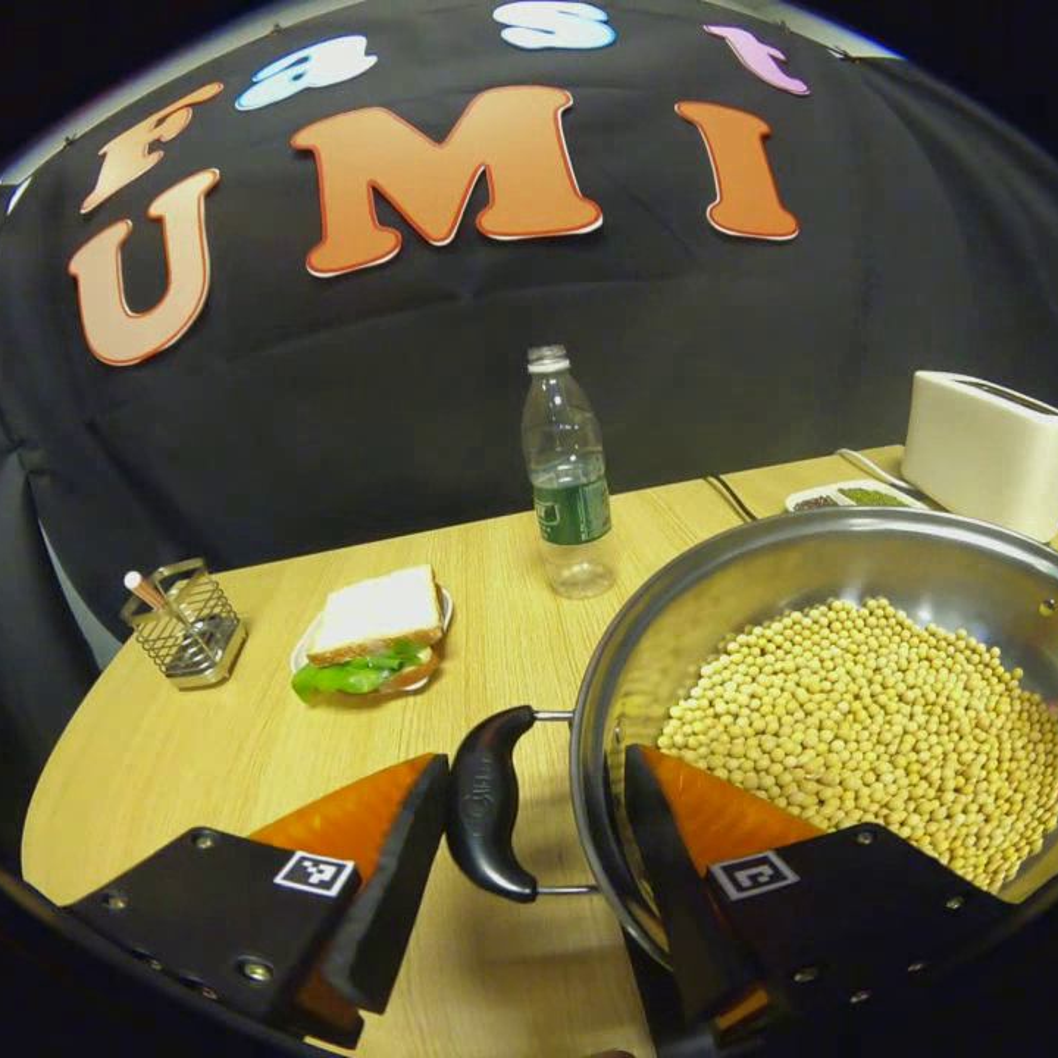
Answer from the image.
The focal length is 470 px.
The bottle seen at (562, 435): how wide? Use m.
0.056 meters
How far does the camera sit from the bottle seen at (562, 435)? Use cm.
31.9 centimeters
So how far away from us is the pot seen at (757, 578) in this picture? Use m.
0.216 meters
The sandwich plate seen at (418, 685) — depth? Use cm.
31.8 centimeters
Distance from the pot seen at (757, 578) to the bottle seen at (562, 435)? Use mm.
173 millimeters
